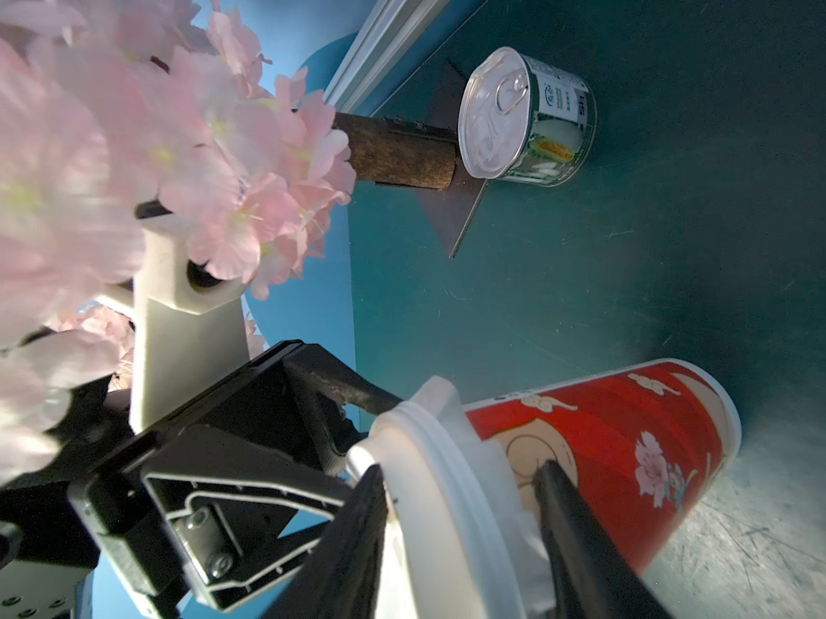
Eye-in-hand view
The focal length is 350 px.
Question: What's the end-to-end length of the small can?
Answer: 9.5 cm end to end.

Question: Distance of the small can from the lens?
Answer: The depth is 20.6 cm.

